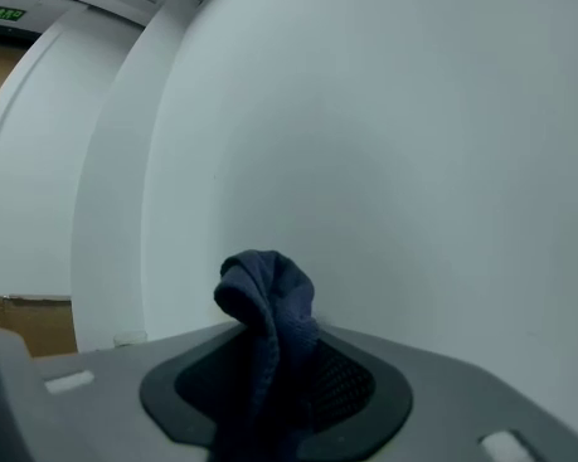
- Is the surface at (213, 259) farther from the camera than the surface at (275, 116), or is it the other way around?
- the surface at (213, 259)
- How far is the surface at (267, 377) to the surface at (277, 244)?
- Looks like 11.9 centimetres.
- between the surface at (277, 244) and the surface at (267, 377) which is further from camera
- Probably the surface at (277, 244).
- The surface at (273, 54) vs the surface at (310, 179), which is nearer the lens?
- Pretty sure it's the surface at (310, 179).
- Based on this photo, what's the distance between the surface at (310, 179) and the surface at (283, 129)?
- The distance is about 7.4 centimetres.
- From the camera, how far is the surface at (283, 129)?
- Maybe 19.6 centimetres.
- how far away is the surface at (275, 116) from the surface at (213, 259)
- Looks like 20.0 centimetres.
